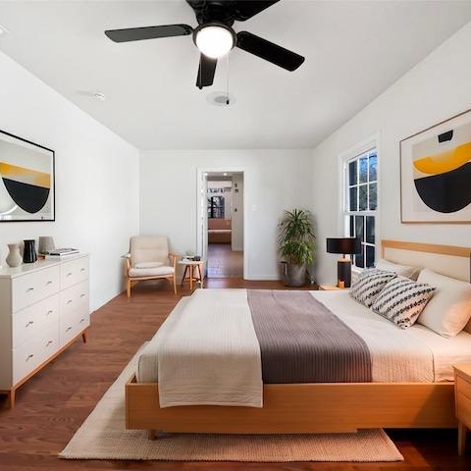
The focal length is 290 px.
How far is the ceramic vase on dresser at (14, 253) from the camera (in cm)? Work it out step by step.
Opposite edges: (14, 242), (14, 267)
Actual size ≈ 18.8 cm
Apparent size = 267 − 242 = 25 px
Depth = focal length × actual size ÷ apparent size = 290 × 18.8 ÷ 25 = 218.1 cm
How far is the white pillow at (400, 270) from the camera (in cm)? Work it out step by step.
Opposite edges: (376, 262), (418, 275)
Actual size ≈ 38.2 cm
Apparent size = √((418 − 376)² + (275 − 262)²) = 44 px
Depth = focal length × actual size ÷ apparent size = 290 × 38.2 ÷ 44 = 251.8 cm
